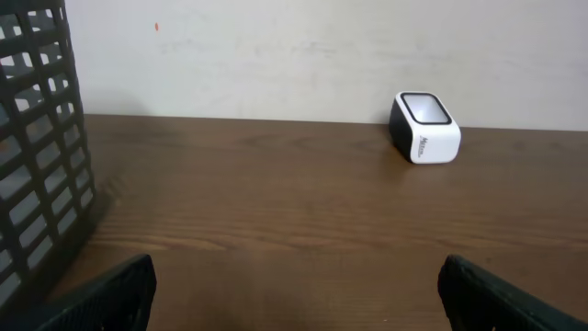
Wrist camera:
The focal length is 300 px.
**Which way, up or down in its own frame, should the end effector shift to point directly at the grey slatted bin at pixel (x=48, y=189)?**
down

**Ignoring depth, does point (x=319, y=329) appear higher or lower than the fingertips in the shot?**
lower

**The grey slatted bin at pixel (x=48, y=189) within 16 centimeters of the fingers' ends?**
nope

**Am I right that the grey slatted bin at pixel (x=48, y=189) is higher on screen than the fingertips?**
yep

